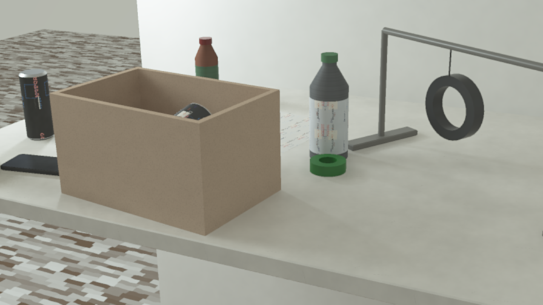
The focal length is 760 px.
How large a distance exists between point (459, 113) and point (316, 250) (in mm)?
704

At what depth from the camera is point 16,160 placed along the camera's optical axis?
1374mm

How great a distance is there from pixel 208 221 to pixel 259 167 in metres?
0.136

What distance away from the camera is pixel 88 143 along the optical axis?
1.172 metres

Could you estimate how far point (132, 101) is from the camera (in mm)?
1334

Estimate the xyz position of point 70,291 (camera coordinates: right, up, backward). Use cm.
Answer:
(-70.9, -49.3, -268.3)

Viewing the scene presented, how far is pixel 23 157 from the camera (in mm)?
1388

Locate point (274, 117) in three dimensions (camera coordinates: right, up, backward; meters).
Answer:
(0.005, 0.055, -1.189)

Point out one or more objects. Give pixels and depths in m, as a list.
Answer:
- can (36,104): 1.470 m
- phone (32,164): 1.350 m

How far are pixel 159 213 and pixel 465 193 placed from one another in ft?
1.595

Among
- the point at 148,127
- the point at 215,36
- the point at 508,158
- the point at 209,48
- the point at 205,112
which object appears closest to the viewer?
the point at 148,127

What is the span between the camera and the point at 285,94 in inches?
70.06

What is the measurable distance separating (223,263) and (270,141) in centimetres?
22.2

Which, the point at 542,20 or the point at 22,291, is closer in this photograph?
the point at 542,20

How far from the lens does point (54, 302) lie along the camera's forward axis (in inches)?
102.98

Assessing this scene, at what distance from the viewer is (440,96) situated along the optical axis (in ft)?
4.337

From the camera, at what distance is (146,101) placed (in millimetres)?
1344

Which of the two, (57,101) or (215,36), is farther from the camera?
(215,36)
